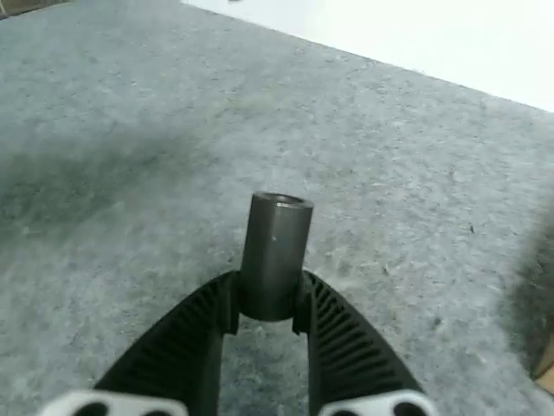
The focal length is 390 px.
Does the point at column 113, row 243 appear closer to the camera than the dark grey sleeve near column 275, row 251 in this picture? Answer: No
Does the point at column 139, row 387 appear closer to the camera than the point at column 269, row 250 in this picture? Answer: Yes
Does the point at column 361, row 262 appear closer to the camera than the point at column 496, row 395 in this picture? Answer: No
